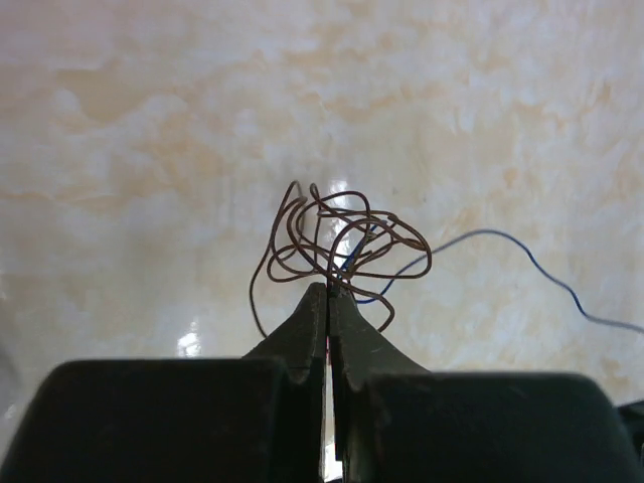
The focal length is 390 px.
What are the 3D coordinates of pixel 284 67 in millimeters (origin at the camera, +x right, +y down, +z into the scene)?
(-24, -97, 218)

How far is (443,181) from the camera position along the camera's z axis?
0.27m

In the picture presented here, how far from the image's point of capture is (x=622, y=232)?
1.099 ft

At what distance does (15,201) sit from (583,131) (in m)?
0.37

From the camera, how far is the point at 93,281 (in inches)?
7.84

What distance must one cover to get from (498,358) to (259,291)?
0.20 meters

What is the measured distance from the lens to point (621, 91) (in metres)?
0.31

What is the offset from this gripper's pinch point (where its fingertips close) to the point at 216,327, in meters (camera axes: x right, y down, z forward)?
(-0.064, 0.030, 0.075)

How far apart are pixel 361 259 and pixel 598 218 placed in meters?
0.22

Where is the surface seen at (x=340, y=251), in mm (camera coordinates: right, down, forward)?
(8, 5, 244)

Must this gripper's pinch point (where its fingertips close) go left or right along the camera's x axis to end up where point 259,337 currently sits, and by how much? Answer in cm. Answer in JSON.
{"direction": "left", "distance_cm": 4.1}

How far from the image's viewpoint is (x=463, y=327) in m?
0.29

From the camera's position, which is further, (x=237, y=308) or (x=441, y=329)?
(x=441, y=329)

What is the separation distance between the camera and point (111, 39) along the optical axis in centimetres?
18.8

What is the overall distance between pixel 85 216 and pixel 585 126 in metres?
0.35

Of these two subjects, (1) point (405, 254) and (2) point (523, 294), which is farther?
(2) point (523, 294)

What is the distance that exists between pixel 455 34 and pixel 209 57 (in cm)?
15.7

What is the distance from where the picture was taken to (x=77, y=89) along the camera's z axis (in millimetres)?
186

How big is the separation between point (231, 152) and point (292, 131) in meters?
0.04

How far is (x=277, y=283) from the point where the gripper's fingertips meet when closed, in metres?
0.09

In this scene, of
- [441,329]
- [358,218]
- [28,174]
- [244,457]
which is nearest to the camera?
[244,457]

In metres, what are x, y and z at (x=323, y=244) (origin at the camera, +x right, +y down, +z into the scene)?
(-0.002, 0.001, 0.239)

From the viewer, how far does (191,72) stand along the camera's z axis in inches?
7.97

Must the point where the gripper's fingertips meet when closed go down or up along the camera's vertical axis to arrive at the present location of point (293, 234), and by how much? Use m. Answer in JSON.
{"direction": "up", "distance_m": 0.023}

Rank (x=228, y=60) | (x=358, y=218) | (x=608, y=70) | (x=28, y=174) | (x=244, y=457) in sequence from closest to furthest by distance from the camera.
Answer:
(x=244, y=457)
(x=28, y=174)
(x=228, y=60)
(x=358, y=218)
(x=608, y=70)

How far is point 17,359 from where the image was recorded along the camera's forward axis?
0.630 ft
